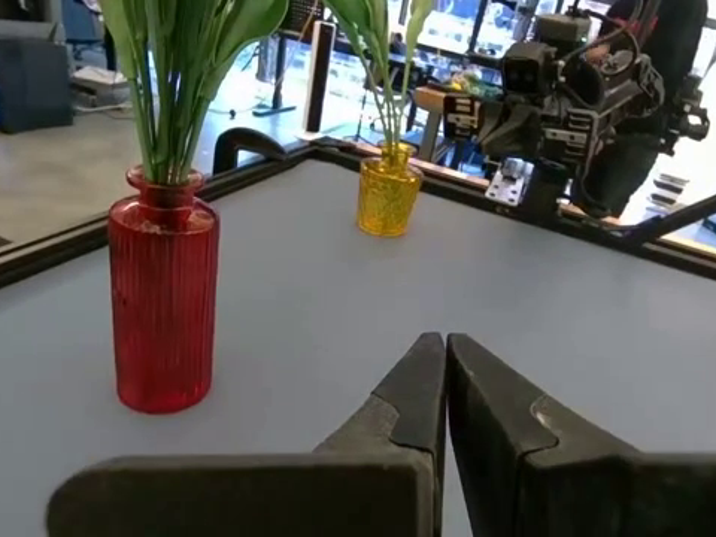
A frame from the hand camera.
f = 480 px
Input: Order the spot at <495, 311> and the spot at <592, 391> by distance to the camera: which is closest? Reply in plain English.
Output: Comparing the spot at <495, 311> and the spot at <592, 391>, the smaller distance from the camera belongs to the spot at <592, 391>.
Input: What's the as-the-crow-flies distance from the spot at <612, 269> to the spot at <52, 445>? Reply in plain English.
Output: The distance from the spot at <612, 269> to the spot at <52, 445> is 0.607 meters.
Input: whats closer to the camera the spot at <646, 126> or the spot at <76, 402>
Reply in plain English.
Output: When the spot at <646, 126> and the spot at <76, 402> are compared by distance to the camera, the closer is the spot at <76, 402>.
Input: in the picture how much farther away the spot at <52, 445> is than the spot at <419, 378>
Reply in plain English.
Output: From the camera, the spot at <52, 445> is more distant than the spot at <419, 378> by 0.177 meters.
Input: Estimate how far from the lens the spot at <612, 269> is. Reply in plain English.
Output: In camera coordinates, the spot at <612, 269> has a depth of 0.606 meters.
